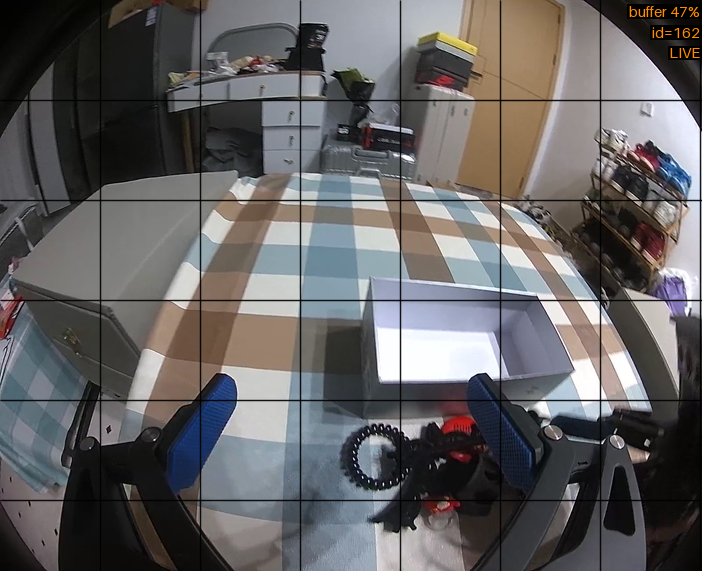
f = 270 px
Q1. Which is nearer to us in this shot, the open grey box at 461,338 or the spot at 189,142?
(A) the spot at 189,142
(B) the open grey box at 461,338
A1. B

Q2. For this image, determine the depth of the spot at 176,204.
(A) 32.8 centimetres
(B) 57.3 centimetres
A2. A

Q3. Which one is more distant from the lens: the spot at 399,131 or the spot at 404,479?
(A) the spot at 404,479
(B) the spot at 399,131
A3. B

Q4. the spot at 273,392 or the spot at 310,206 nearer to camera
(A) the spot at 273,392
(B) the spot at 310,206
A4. A

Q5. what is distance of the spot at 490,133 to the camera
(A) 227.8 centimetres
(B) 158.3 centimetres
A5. B

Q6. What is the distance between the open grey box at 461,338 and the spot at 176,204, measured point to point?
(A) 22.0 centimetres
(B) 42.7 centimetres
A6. B

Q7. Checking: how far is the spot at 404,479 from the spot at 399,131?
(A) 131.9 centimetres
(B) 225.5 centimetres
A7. A

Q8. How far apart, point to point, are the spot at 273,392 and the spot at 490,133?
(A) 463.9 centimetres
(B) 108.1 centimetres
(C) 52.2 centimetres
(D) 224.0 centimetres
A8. D

